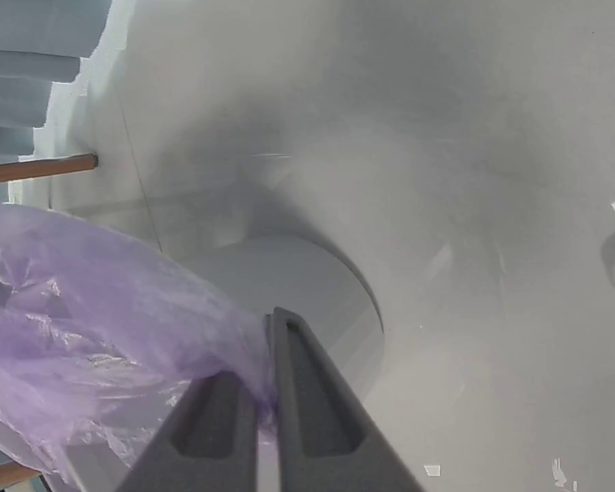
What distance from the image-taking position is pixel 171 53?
345 mm

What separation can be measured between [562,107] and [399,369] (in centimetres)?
23.3

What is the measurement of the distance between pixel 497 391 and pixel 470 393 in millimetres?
21

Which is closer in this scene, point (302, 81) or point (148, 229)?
point (302, 81)

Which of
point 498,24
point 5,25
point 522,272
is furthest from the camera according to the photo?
point 5,25

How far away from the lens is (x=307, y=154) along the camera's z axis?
290 mm

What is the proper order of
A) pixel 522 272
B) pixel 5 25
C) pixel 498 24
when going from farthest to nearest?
pixel 5 25
pixel 522 272
pixel 498 24

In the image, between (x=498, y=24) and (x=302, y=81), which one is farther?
(x=302, y=81)

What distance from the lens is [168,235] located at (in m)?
0.443

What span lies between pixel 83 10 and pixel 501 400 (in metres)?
0.625

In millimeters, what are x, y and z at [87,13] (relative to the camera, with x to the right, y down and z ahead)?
(-301, -297, 351)

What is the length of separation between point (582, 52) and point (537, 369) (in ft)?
0.694

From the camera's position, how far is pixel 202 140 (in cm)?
35.6

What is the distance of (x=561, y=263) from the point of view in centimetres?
20.9

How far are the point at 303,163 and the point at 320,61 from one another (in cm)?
8.7

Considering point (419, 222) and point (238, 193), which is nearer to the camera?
point (419, 222)

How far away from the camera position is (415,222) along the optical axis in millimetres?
259

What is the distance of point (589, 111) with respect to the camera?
0.169 metres

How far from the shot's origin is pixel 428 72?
0.214 metres

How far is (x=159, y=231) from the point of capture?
454 millimetres

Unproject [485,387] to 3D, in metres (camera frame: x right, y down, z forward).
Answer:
(0.135, 0.115, 0.265)

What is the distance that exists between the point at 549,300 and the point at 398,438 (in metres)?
0.191

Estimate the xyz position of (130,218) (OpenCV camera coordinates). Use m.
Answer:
(-0.263, -0.031, 0.495)
